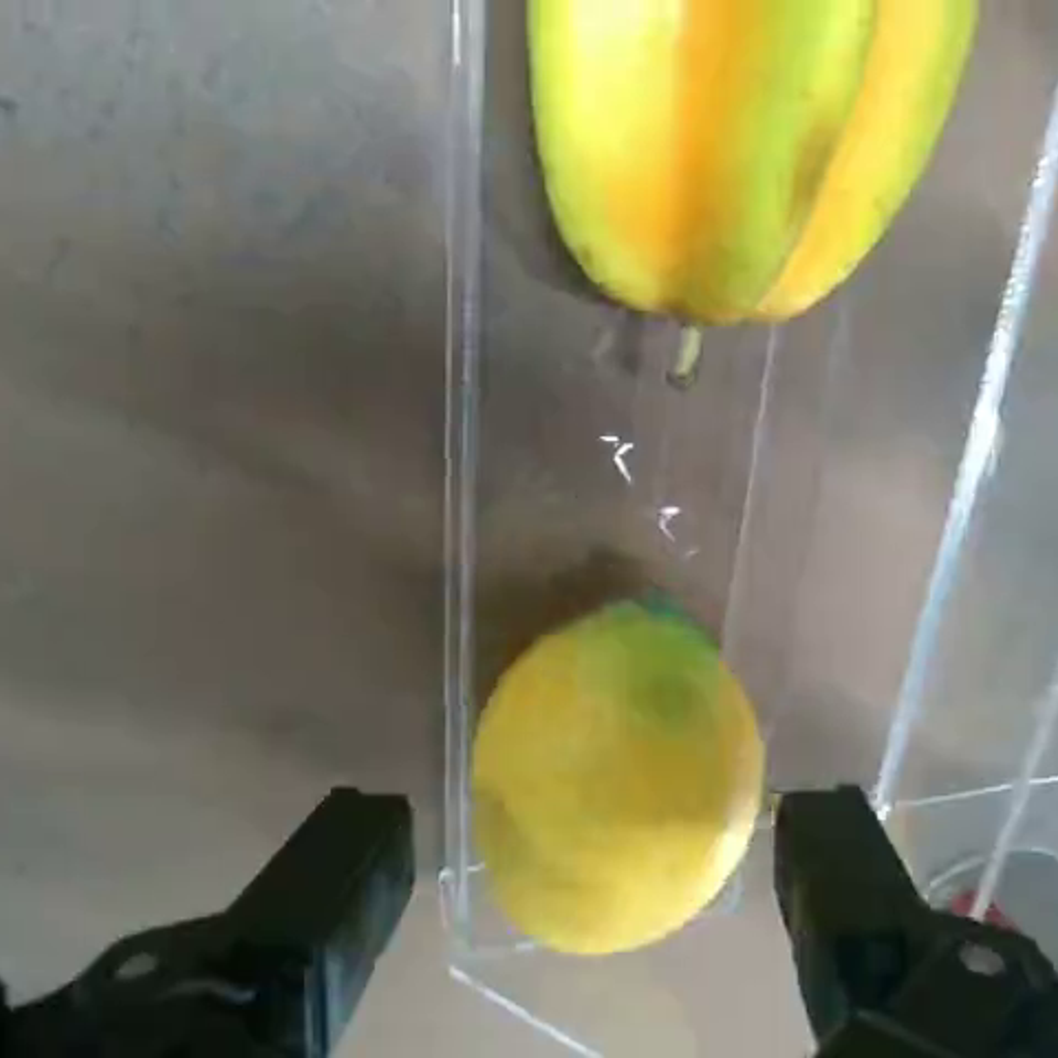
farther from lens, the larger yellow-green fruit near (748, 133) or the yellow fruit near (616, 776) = The yellow fruit
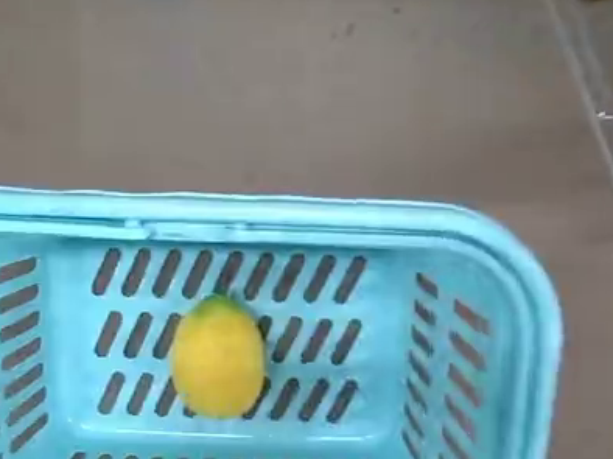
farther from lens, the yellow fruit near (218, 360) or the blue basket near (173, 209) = The yellow fruit
